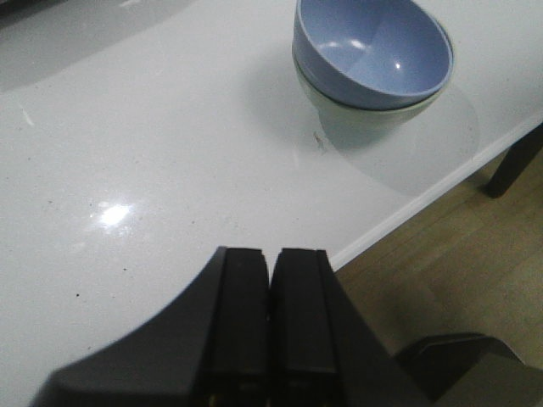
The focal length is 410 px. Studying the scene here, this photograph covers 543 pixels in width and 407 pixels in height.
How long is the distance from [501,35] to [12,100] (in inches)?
19.32

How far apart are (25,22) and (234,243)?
1.161 ft

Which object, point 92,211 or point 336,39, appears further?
point 336,39

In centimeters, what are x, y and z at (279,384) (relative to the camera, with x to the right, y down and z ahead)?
(0.1, 3.5, 7.4)

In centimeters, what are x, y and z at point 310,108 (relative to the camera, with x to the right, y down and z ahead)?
(3.6, -7.1, 39.0)

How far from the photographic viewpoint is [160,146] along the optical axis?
37.6 centimetres

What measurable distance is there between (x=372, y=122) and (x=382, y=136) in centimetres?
5.6

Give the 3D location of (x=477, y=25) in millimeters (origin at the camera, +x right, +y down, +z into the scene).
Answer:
(212, -164, 434)

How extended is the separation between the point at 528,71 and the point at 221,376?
1.451ft

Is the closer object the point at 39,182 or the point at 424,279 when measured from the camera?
the point at 39,182

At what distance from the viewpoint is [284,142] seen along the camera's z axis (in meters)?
0.373

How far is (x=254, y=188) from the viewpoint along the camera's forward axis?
13.89 inches

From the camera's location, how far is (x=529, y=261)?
41.84 inches

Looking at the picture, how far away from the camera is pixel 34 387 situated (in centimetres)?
28.8

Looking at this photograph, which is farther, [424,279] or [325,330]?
[424,279]

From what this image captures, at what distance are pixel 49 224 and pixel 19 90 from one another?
158mm

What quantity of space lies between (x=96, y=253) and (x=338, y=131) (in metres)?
0.228

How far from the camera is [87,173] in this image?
366mm

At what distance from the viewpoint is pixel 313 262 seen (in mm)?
108

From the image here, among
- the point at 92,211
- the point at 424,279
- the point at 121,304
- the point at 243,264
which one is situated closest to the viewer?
the point at 243,264

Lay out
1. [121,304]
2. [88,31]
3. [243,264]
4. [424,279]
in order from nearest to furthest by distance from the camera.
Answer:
1. [243,264]
2. [121,304]
3. [88,31]
4. [424,279]

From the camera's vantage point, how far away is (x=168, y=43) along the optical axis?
43.6 cm

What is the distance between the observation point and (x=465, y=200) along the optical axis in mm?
1144
